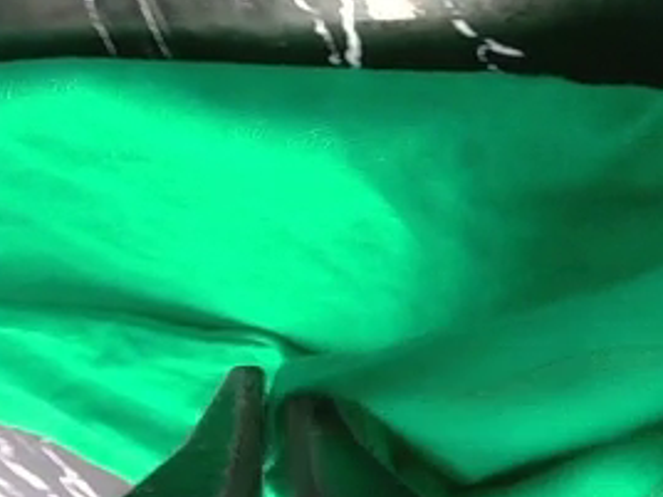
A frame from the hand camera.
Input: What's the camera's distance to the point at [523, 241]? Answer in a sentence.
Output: The depth is 169 mm.
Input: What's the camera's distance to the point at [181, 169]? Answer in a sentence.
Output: The point at [181, 169] sits about 216 mm away.
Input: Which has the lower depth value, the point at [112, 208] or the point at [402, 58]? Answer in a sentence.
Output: That would be the point at [402, 58].
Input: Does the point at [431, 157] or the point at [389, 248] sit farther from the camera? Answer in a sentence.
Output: That's the point at [389, 248].
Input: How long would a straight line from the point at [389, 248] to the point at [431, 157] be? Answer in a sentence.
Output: My estimate is 33 mm.
